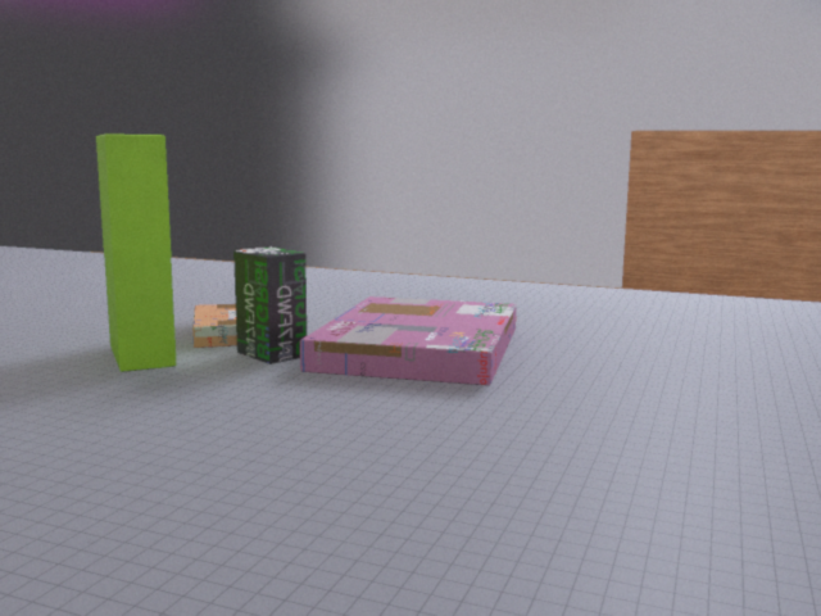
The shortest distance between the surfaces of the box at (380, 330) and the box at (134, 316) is 8.6cm.
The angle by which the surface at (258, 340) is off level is 90°.
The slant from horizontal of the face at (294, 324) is 90°.
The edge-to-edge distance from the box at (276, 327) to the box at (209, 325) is 1.6cm.
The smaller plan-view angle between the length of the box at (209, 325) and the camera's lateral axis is 76°.
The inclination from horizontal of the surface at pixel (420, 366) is 90°.
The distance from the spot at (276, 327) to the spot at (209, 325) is 7.4cm.
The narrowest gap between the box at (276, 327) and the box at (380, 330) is 0.9cm.
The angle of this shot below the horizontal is 11°.
